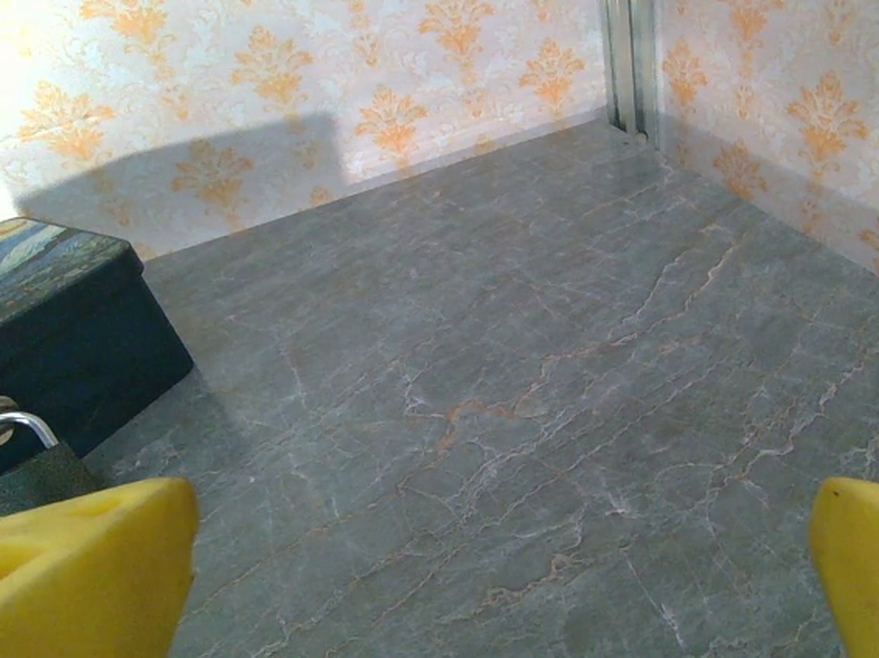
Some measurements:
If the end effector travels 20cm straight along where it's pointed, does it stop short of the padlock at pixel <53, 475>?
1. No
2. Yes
1. No
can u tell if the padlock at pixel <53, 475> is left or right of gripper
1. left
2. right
1. left
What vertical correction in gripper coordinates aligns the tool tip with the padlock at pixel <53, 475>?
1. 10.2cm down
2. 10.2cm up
1. 10.2cm down
